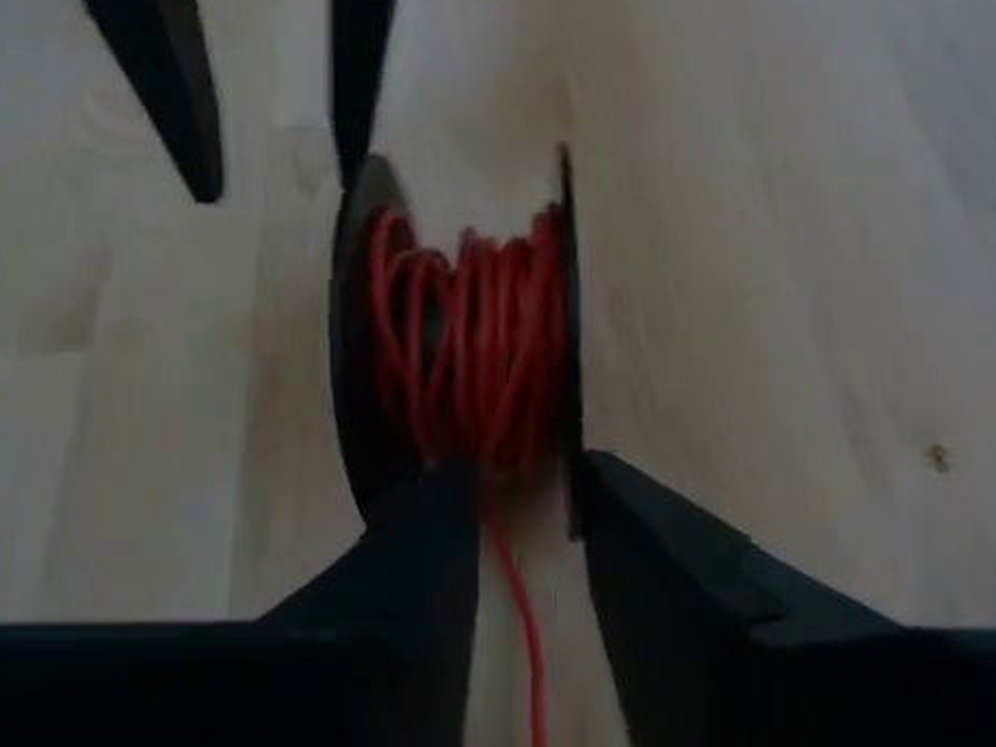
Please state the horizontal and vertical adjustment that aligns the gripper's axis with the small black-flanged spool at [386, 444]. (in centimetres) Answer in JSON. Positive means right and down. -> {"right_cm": -2.3, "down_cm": -0.5}
